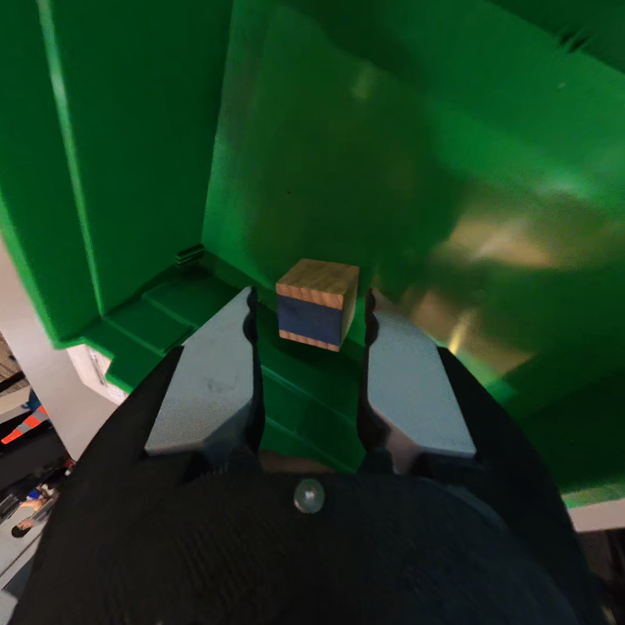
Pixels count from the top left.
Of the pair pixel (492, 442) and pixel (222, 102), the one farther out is pixel (222, 102).
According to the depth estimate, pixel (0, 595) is one hundred sixty inches from the camera.
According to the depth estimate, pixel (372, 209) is six inches from the camera.
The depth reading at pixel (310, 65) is five inches.
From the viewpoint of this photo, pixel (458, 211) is five inches away.
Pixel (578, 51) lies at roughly four inches from the camera.
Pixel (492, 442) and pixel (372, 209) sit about five inches from each other.
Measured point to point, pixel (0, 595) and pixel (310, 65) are three hundred two inches apart.
